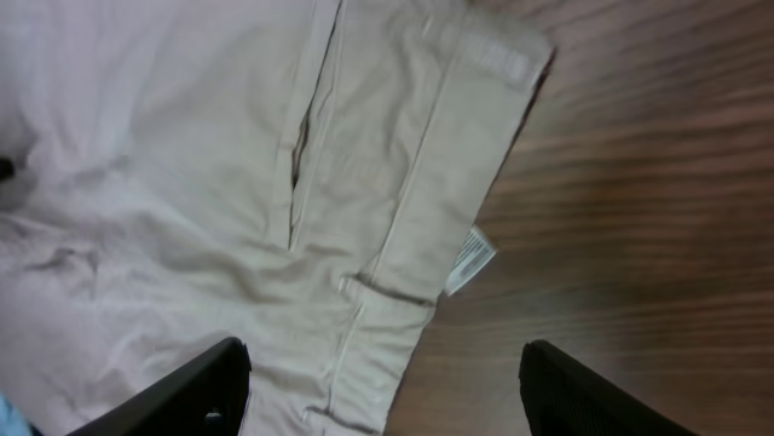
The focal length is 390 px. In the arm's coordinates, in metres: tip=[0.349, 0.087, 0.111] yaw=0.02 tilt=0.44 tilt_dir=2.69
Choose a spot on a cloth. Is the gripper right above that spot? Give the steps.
Cloth: at (256, 143)
Going straight down, the gripper lands at: (474, 233)
Gap right in the picture ≈ -0.138 m
Gap up in the picture ≈ 0.043 m
Picture right, in the arm's axes = (cos(yaw), sin(yaw)) = (cos(0.02), sin(0.02)) = (1.000, 0.020)
Picture up, in the arm's axes = (-sin(yaw), cos(yaw)) = (-0.020, 1.000)
Move = gap right × picture right + gap up × picture up = -0.138 × (1.000, 0.020) + 0.043 × (-0.020, 1.000) = (-0.139, 0.040) m
New position = tip + move = (0.349, 0.087) + (-0.139, 0.040) = (0.210, 0.127) m
Distance to move = √((-0.139)² + 0.040²) = 0.145 m
Lined up (within 0.02 m)? 0.145 ≥ 0.02, so no
